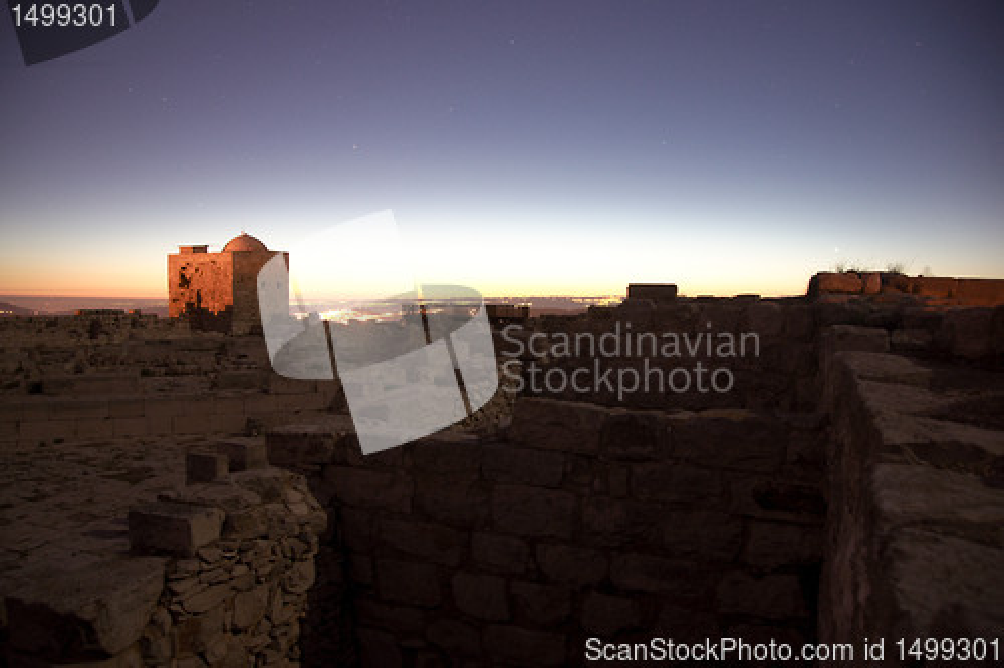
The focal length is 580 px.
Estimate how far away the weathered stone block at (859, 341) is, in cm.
311.0
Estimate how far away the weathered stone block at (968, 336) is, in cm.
263.3
